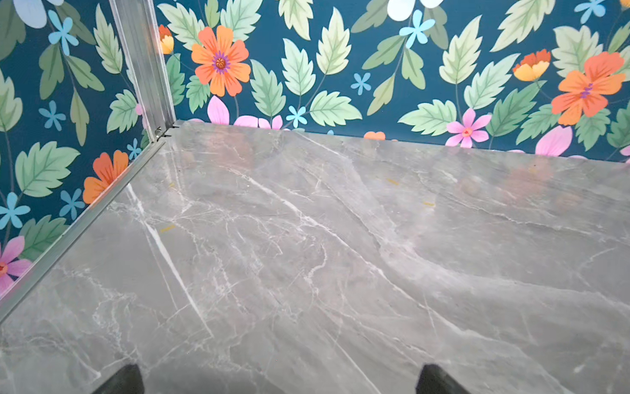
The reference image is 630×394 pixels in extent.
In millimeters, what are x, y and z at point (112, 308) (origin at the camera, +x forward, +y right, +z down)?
(187, -147, 76)

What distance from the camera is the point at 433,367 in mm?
90

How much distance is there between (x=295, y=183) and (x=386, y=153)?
0.471 feet

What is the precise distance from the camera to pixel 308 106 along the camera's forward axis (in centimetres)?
45.2

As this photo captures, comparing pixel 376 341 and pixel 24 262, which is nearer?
pixel 376 341

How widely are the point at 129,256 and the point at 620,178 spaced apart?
1.862 ft

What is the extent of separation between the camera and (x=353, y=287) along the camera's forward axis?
0.228 m

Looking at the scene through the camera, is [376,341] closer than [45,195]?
Yes

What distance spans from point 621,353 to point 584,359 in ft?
0.095

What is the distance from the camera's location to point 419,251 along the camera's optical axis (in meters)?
0.267

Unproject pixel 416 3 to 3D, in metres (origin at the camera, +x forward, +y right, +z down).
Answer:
(0.383, 0.121, -0.220)

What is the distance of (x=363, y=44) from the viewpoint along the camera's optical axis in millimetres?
405

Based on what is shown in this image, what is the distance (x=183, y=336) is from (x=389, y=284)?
0.526ft

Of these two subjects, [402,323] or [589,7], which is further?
[589,7]

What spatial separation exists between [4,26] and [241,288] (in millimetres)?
301

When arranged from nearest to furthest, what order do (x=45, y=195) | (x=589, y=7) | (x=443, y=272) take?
(x=443, y=272) → (x=45, y=195) → (x=589, y=7)

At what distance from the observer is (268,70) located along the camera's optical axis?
425 millimetres

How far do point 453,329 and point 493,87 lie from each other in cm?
34.7

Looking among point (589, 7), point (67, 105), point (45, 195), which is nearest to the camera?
point (45, 195)

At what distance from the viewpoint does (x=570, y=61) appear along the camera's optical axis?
412 mm

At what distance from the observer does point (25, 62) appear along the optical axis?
0.827 ft

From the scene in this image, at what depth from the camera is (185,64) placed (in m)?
0.423

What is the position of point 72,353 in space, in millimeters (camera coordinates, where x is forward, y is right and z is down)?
(161, -157, 94)
